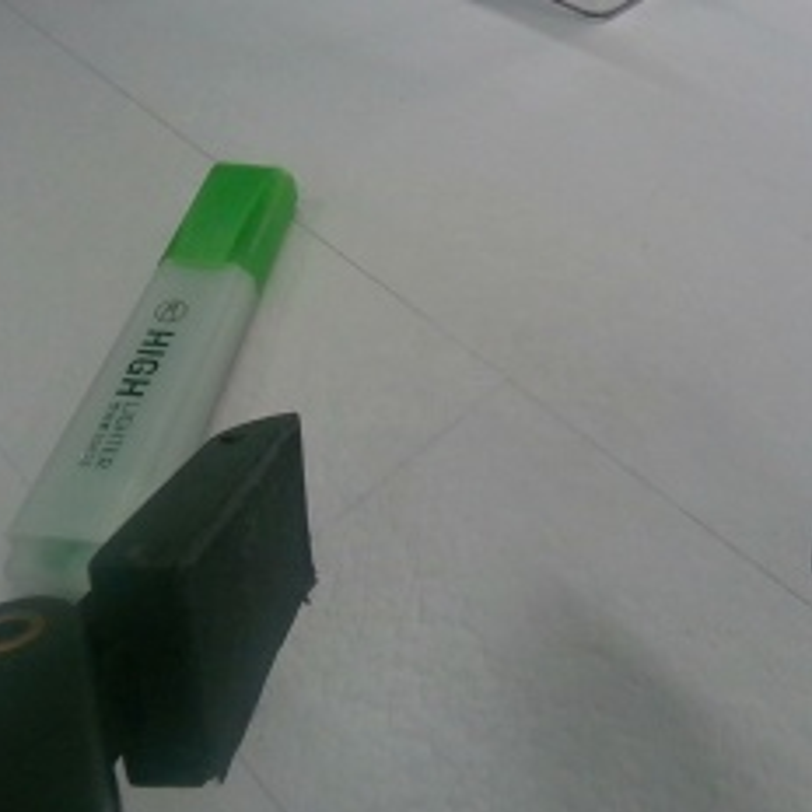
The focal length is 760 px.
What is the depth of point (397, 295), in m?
0.20
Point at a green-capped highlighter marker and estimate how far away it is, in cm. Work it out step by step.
Location: (138, 428)
Opposite edges: (109, 357), (207, 412)
Apparent size = √((207 − 109)² + (412 − 357)²) = 112 px
True size ≈ 2.4 cm
Distance = focal length × true size ÷ apparent size = 760 × 2.4 ÷ 112 = 16.3 cm
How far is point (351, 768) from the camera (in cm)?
13.0
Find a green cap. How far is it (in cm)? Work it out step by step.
Location: (232, 232)
Opposite edges: (193, 203), (281, 238)
Apparent size = √((281 − 193)² + (238 − 203)²) = 95 px
True size ≈ 2.3 cm
Distance = focal length × true size ÷ apparent size = 760 × 2.3 ÷ 95 = 18.4 cm
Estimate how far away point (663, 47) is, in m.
0.27
